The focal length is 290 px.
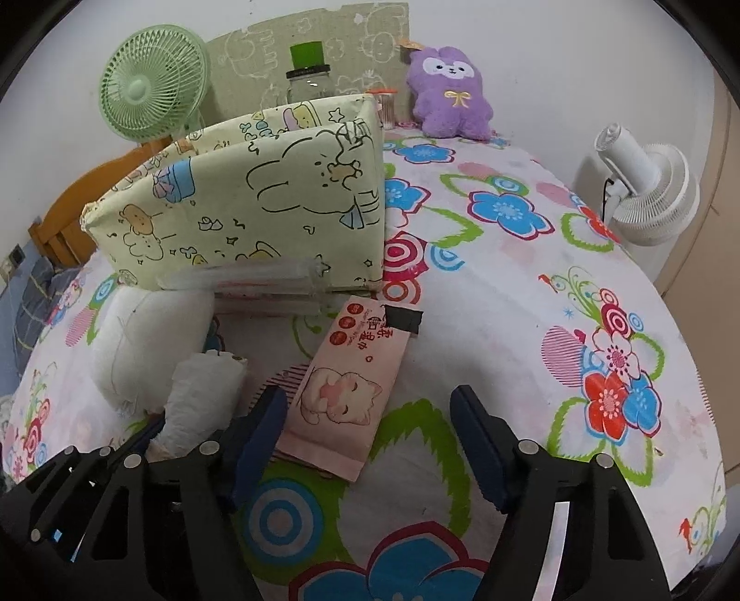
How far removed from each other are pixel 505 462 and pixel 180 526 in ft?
0.355

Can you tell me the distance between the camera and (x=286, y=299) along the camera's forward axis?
160mm

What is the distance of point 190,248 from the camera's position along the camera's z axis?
13.6 centimetres

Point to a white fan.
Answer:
(648,185)

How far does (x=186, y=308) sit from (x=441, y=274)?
0.504 ft

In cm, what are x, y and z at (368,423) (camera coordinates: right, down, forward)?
(0.0, 4.3, 11.1)

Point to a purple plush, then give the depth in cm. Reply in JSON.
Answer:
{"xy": [449, 93], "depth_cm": 33.6}

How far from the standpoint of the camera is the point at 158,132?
0.959ft

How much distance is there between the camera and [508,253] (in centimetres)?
18.2

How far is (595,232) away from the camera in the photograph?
0.198 meters

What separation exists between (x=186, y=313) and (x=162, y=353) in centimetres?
2.6

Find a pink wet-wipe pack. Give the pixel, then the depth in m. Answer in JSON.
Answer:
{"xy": [352, 384], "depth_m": 0.121}

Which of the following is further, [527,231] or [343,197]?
[527,231]

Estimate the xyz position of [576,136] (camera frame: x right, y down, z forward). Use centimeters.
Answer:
(50.9, -43.9, 44.5)

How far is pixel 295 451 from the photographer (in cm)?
10.8

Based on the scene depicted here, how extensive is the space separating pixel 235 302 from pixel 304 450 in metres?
0.101

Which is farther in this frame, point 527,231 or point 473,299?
point 527,231

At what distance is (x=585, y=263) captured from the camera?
0.172 metres

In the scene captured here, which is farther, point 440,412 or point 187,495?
point 440,412

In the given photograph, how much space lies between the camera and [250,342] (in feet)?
0.501
